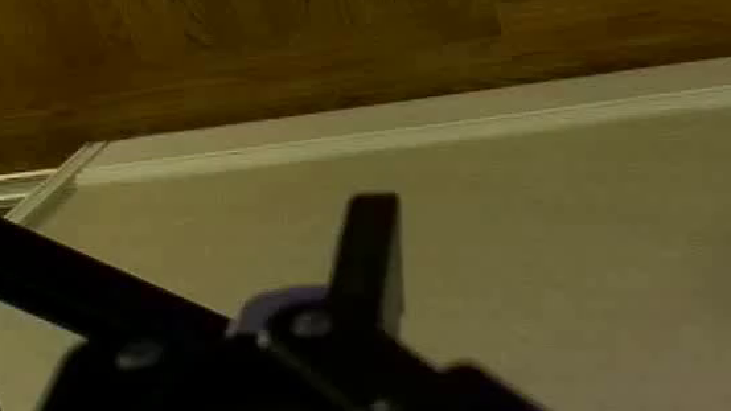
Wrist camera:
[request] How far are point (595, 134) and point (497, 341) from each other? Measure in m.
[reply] 0.43m
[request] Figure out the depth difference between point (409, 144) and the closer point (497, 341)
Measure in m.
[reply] 0.46m
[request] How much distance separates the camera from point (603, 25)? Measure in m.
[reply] 1.40m
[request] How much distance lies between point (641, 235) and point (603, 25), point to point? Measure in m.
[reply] 0.44m
